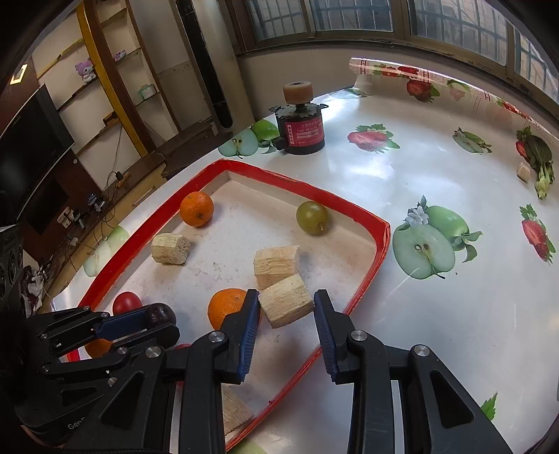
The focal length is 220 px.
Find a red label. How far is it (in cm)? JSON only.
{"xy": [305, 133], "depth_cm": 23.4}
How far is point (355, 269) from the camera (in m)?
0.153
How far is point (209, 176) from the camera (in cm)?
23.2
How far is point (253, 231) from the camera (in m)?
0.193
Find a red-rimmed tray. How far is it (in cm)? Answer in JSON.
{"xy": [255, 178], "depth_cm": 21.5}
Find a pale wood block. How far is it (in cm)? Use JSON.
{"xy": [286, 301], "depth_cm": 10.9}
